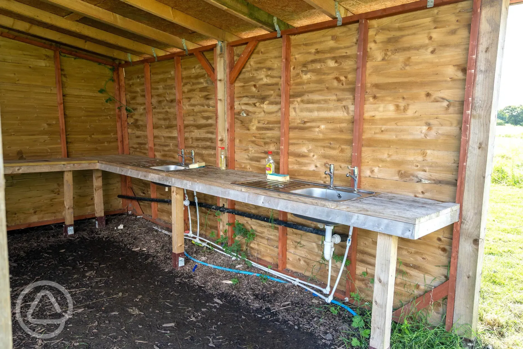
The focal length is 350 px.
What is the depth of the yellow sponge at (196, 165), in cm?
426.2
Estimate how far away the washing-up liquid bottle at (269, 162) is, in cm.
356.6
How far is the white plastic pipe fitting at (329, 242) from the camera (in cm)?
287.5
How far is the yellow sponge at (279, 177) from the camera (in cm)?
339.3
